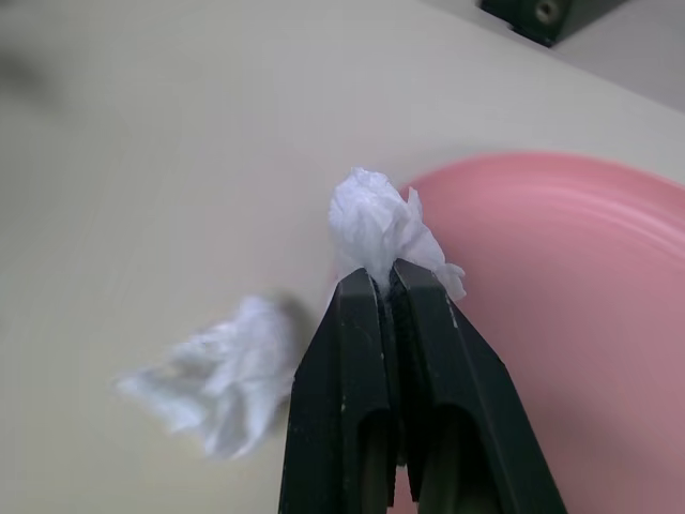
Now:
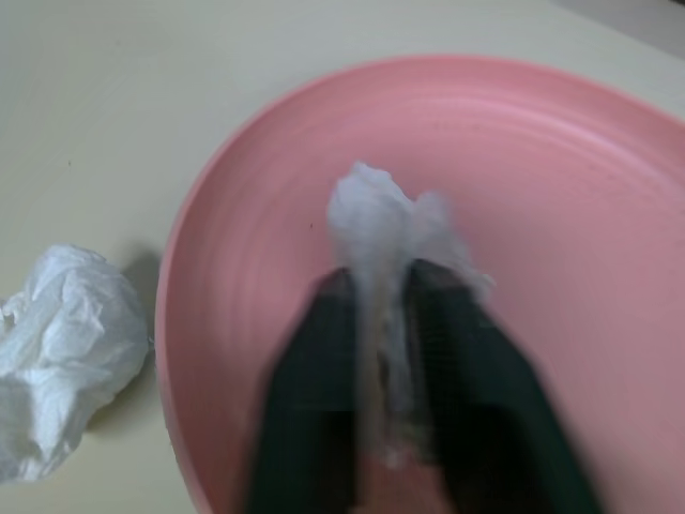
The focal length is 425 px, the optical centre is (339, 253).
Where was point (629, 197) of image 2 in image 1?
out of view
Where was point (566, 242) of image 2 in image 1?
[633, 318]
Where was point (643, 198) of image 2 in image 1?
out of view
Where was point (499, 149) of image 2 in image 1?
[573, 232]
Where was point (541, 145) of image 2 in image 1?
[612, 229]
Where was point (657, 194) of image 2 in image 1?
out of view
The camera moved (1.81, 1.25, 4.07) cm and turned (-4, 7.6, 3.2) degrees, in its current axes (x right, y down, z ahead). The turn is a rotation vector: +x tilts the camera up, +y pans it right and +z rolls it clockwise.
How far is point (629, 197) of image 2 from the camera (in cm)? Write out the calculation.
Same point in image 1: out of view, so can't triangulate
Depth by eye ≈ 16.3 cm
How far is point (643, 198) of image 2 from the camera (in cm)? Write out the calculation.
Same point in image 1: out of view, so can't triangulate
Depth by eye ≈ 16.2 cm
